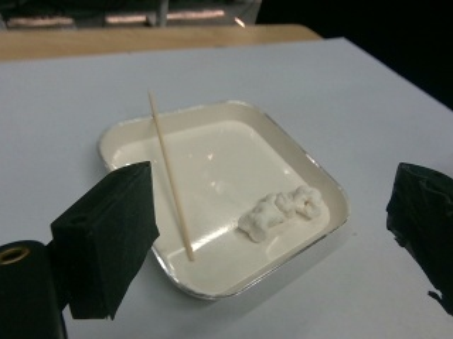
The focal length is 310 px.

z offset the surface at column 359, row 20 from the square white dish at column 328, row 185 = 0.663 m
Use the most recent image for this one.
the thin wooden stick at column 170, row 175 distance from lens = 0.231 m
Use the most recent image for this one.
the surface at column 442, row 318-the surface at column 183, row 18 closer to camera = the surface at column 442, row 318
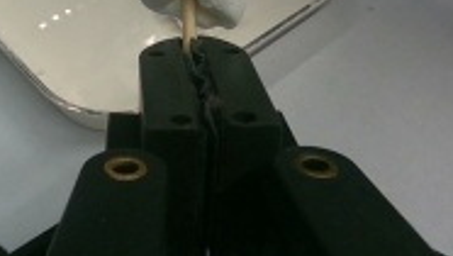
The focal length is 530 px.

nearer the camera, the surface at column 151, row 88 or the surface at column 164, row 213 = the surface at column 164, row 213
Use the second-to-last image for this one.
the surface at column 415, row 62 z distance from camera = 0.782 m
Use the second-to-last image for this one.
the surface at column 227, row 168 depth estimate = 0.252 m
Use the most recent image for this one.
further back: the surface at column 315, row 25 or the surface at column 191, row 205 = the surface at column 315, row 25
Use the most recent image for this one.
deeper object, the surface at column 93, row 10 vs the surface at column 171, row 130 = the surface at column 93, row 10
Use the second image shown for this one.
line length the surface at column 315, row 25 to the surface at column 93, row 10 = 0.095 m
